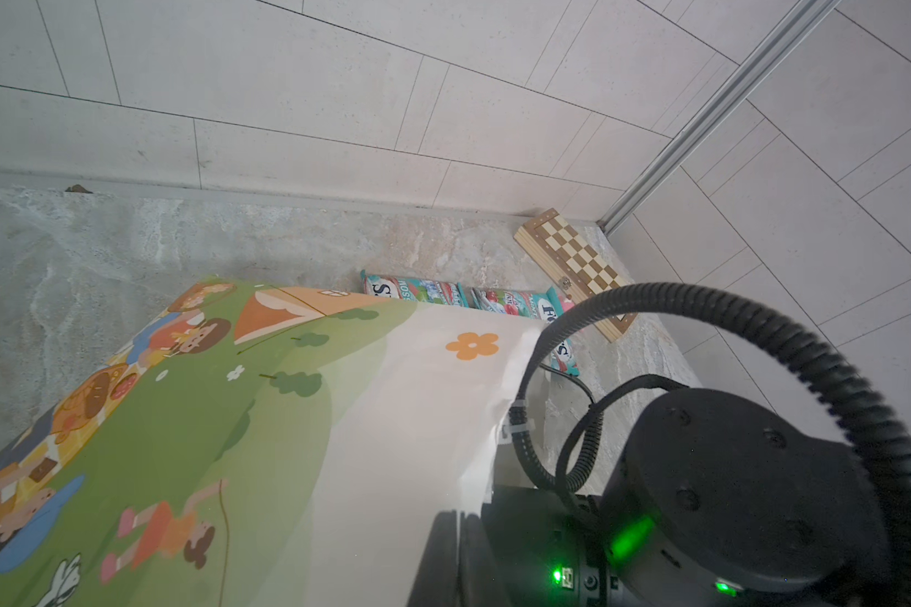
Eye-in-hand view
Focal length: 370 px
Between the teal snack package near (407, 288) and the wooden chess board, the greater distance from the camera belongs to the wooden chess board.
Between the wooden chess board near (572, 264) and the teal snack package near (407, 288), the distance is 331 mm.
